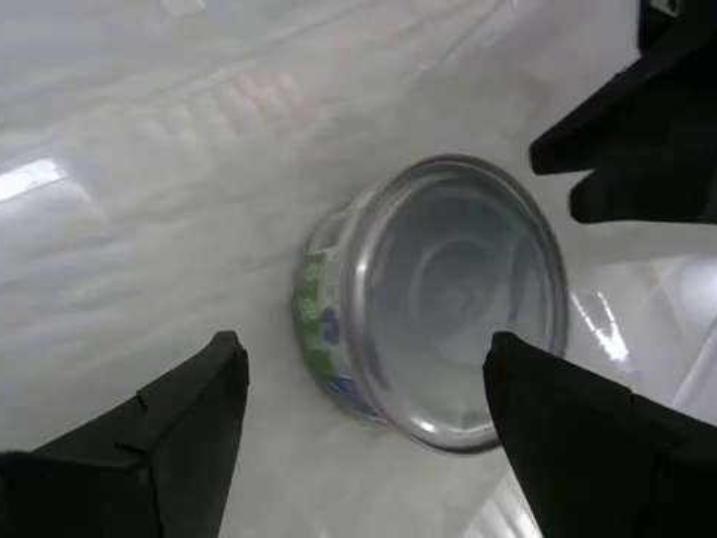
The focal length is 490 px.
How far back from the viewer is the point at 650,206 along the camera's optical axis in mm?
141

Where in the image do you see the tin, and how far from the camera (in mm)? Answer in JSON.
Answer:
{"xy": [436, 322], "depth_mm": 129}

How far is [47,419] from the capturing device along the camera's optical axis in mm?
109

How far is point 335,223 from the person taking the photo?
13.9 centimetres

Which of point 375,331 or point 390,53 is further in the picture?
point 390,53

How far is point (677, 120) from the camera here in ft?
0.516

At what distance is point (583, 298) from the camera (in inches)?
8.90

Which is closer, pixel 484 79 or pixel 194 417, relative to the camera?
pixel 194 417

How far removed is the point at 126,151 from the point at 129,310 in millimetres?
43

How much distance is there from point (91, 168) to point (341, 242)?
0.068 metres

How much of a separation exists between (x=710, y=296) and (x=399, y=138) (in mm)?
224

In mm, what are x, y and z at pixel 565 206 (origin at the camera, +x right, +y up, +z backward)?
(93, 28, -226)

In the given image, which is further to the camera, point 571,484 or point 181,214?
point 181,214

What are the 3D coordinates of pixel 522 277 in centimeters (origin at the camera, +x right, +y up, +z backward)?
(4.8, -0.2, -14.8)

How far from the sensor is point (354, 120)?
168mm

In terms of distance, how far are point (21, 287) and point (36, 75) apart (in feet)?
0.177

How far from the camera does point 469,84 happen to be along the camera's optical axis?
0.200m

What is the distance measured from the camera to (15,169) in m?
0.111
